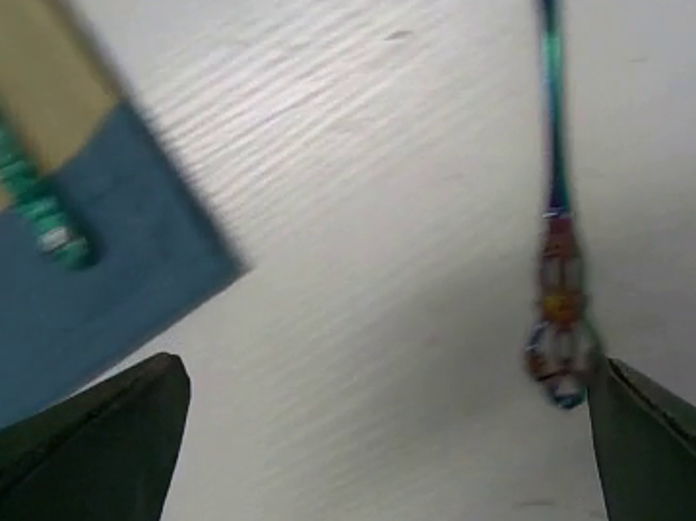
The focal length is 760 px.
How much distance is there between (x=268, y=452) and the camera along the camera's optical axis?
26.5cm

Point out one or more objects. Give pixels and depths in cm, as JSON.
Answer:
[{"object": "rainbow-coloured fork", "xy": [555, 107], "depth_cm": 22.9}]

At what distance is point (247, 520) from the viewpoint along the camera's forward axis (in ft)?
0.886

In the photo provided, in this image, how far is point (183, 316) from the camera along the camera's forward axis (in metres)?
0.261

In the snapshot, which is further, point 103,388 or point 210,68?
point 210,68

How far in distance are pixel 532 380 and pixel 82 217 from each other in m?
0.158

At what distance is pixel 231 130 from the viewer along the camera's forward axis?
0.249m

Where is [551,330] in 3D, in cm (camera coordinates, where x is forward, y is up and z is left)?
(24.0, -2.3, -6.6)

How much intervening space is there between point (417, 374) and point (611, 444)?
12.1cm

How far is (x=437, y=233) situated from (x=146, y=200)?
96 mm

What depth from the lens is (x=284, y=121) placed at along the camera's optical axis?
24.5 centimetres

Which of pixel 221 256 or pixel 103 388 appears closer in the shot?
pixel 103 388

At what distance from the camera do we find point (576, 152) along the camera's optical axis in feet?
0.757

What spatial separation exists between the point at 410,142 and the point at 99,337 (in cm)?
12.5

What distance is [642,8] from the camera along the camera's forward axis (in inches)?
8.71

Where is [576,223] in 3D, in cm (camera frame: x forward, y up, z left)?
(23.4, 1.2, -7.2)

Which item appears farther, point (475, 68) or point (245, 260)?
point (245, 260)

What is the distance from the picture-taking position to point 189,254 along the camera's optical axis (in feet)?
0.842
